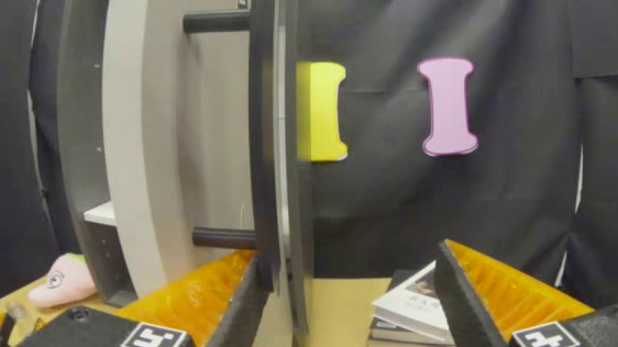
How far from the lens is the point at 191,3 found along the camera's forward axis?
145mm

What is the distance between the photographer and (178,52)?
14.1cm

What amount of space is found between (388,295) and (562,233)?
72.5 cm

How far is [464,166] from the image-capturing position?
3.031ft

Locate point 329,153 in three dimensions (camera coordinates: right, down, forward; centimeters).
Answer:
(5.5, -6.2, 95.2)

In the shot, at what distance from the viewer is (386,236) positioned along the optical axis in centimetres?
99.2

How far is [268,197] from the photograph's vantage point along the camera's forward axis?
147mm

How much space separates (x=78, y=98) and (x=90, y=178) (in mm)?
162

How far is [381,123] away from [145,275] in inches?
34.08

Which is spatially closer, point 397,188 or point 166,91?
point 166,91

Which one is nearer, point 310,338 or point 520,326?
point 520,326

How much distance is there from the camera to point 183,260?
14.9cm

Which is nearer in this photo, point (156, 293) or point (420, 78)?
point (156, 293)

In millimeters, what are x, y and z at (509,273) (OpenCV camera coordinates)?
(71, 45, 110)

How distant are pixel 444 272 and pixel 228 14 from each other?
0.511ft

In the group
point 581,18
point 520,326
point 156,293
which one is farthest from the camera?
point 581,18

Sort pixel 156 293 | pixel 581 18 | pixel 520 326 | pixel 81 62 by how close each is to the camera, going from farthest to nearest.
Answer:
pixel 581 18 → pixel 81 62 → pixel 156 293 → pixel 520 326

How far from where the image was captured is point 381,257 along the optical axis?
3.304ft

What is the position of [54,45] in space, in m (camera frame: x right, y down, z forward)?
(-0.879, -0.424, 0.885)

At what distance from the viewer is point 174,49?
0.14 m

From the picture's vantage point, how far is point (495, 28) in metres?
0.82

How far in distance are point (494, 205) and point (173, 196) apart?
39.17 inches
